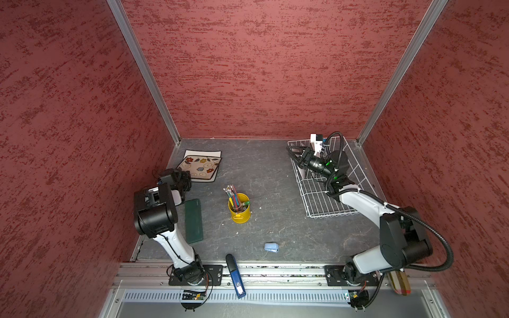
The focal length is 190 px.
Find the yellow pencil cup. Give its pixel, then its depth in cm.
(242, 217), 82.7 cm
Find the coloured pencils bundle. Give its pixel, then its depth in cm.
(237, 205), 84.2 cm
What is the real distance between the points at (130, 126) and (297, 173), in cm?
78.1
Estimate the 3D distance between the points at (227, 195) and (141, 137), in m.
0.500
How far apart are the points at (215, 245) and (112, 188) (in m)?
0.463
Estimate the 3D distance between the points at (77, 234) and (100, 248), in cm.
12.0
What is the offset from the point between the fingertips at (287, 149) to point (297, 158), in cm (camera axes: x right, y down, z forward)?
2.6, 3.7, -7.7
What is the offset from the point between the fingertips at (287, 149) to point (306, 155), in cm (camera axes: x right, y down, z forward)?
6.0, 2.4, -7.6
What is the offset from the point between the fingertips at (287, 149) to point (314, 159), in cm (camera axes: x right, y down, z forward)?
9.4, 3.9, -5.6
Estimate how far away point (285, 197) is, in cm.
98.4
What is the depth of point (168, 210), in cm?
51.3
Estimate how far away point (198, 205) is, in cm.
92.5
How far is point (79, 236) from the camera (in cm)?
59.3
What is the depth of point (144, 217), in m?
0.496
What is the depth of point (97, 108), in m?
0.660
